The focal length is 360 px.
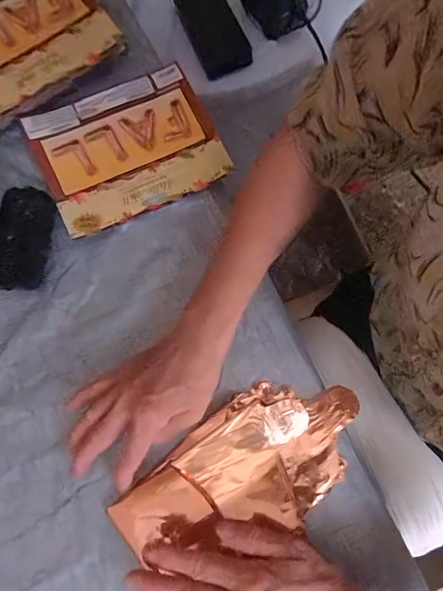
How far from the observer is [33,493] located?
34.0 cm

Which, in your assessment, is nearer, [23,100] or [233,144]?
[23,100]

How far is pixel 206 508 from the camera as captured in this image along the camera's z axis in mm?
302

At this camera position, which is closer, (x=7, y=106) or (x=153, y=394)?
(x=153, y=394)

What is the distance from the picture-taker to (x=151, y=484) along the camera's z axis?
32.2 centimetres

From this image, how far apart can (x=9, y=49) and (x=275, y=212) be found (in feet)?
1.214

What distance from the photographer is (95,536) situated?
0.321 metres

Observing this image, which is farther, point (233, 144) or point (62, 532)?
point (233, 144)

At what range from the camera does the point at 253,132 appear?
0.661 metres

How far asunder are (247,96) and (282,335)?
430mm

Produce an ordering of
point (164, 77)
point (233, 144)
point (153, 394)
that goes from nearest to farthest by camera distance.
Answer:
point (153, 394) < point (164, 77) < point (233, 144)

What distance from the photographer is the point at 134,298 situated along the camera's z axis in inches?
15.76

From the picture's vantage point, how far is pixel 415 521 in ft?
1.160

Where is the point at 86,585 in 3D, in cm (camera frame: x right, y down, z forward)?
(-12.6, 27.0, 30.7)

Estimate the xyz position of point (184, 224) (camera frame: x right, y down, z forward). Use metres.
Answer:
(-0.038, -0.073, 0.417)

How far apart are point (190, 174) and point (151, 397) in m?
0.258

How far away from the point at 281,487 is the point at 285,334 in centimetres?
15.2

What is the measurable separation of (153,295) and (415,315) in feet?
0.849

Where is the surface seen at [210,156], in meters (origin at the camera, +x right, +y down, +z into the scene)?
(-0.010, -0.151, 0.438)

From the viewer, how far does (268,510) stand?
305 mm

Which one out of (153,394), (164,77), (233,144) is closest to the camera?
(153,394)

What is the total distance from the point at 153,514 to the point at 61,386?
157mm

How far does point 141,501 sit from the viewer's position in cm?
31.6
